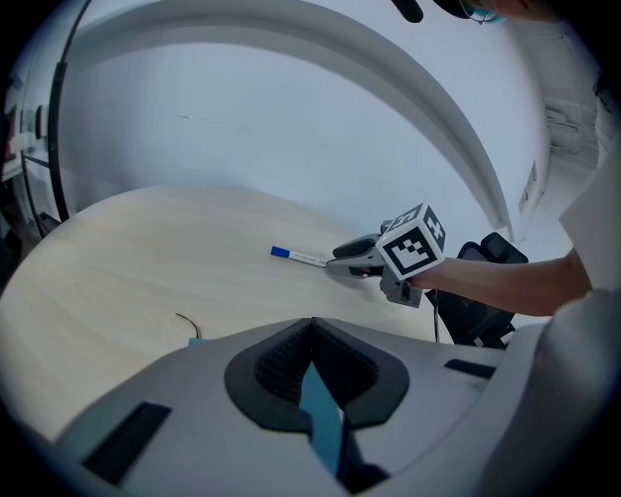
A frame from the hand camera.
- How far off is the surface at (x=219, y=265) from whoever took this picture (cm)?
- It's about 23.5 centimeters away.
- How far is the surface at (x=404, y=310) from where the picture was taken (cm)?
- It's 31.5 centimeters away.
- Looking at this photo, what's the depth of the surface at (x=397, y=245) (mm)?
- Close to 175 millimeters.
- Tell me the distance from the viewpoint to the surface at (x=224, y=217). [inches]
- Approximately 14.2 inches.
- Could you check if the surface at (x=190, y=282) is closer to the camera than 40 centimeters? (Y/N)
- Y
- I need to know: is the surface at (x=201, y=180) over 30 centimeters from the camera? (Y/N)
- Y
